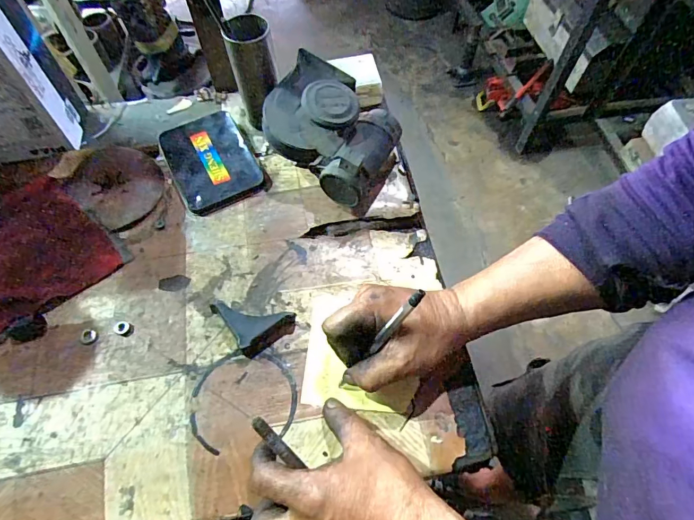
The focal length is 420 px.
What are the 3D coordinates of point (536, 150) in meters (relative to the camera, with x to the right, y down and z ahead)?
(0.762, -0.440, 1.655)

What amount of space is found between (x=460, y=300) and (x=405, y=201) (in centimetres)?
16.4

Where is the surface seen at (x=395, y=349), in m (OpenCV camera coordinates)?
(0.039, 0.071, 0.337)

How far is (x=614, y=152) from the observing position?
1.600 metres

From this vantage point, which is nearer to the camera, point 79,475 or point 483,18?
point 79,475

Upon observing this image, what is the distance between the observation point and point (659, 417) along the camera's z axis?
24.2 cm

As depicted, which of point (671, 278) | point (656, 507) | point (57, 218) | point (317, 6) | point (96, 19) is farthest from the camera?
point (317, 6)

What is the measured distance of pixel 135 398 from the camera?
37.6 centimetres

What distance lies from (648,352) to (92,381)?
17.58 inches

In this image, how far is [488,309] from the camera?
0.349 metres

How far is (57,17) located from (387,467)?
61.60 inches

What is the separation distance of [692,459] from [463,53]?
1.942 meters

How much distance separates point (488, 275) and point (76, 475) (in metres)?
0.381

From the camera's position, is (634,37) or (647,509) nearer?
(647,509)

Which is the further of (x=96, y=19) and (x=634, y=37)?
(x=96, y=19)

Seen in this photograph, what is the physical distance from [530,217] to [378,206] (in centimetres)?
121.9

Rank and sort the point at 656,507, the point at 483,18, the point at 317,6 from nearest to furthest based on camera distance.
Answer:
the point at 656,507 → the point at 483,18 → the point at 317,6

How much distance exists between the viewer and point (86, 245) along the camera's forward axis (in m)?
0.446

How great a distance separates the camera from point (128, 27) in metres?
1.611

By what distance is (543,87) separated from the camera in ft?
5.028

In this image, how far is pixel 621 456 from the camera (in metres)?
0.281

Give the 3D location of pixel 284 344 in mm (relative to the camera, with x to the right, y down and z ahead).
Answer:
(-60, 80, 403)

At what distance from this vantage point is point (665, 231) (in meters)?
0.306
